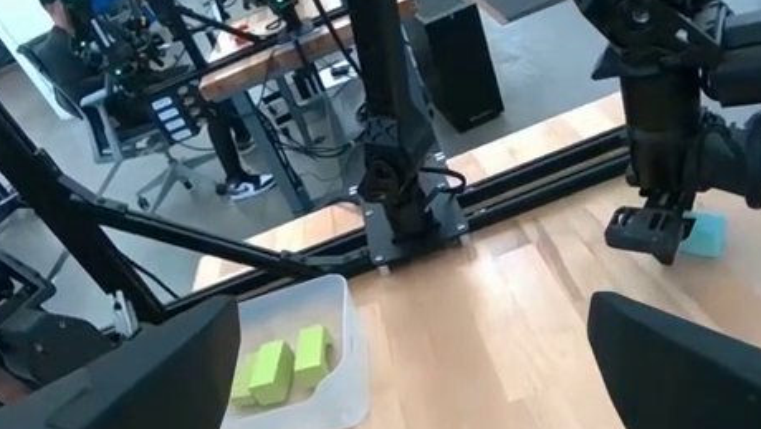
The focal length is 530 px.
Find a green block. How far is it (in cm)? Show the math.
Pixel: (272, 370)
Endpoints: (253, 369), (292, 376)
Size in the image = sqrt((292 - 253)**2 + (376 - 369)**2) = 40 px
Physical size ~ 4.2 cm
Distance = focal length * physical size / size in the image = 530 * 4.2 / 40 = 55.6 cm
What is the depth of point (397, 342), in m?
0.565
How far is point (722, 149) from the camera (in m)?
0.430
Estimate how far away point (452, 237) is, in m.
0.637
